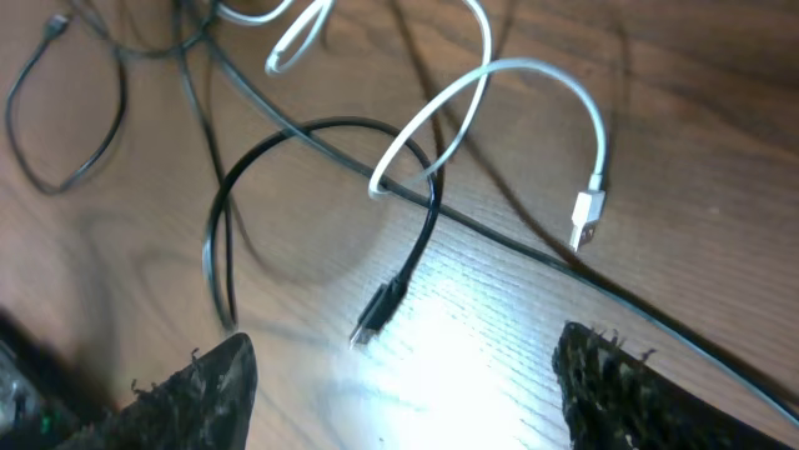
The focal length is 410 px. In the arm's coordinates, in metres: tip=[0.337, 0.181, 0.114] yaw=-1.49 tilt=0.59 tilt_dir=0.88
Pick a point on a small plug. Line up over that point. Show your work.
Small plug: at (589, 204)
Going straight down, the gripper lands at: (501, 285)
Offset right in the picture ≈ 0.041 m
Offset up in the picture ≈ 0.042 m
Picture right, in the arm's axes = (cos(yaw), sin(yaw)) = (cos(-1.49), sin(-1.49)) = (0.081, -0.997)
Picture up, in the arm's axes = (-sin(yaw), cos(yaw)) = (0.997, 0.081)
Move = offset right × picture right + offset up × picture up = 0.041 × (0.081, -0.997) + 0.042 × (0.997, 0.081) = (0.045, -0.037) m
Target = tip + move = (0.337, 0.181) + (0.045, -0.037) = (0.382, 0.144) m
Distance to move = √(0.045² + (-0.037)²) = 0.058 m
Already lined up (within 0.02 m)? 0.058 ≥ 0.02, so no
